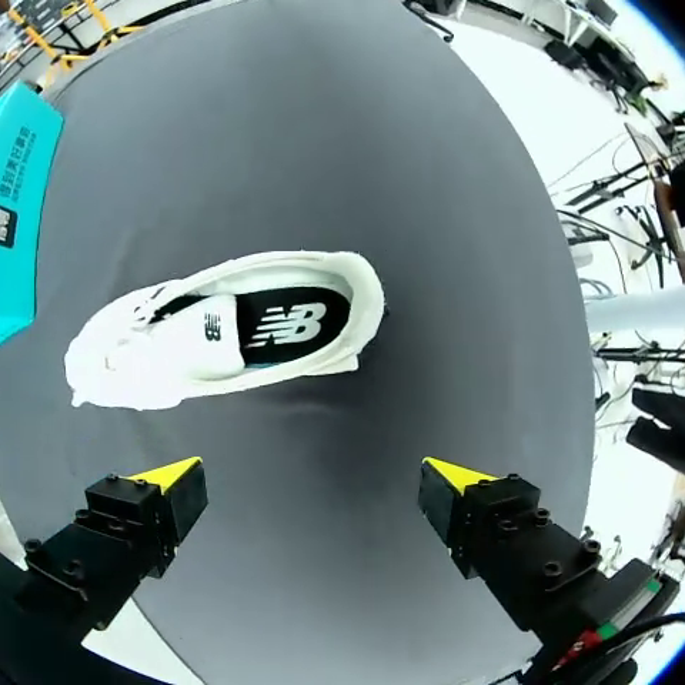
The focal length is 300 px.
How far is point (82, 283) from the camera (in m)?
0.266
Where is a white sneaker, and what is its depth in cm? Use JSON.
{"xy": [270, 317], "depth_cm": 22.1}
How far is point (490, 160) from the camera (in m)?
0.259
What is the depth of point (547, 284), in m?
0.258
